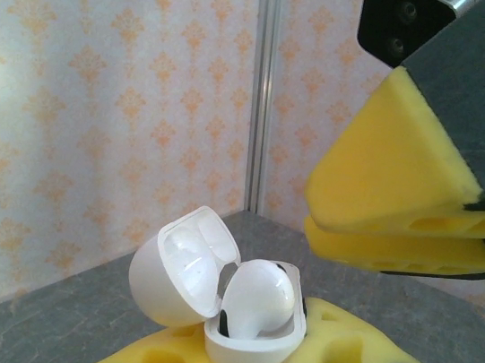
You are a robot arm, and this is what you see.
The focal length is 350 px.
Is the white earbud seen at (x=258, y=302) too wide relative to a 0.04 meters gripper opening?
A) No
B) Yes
A)

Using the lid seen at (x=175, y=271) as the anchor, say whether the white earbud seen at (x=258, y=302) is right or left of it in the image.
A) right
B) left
A)

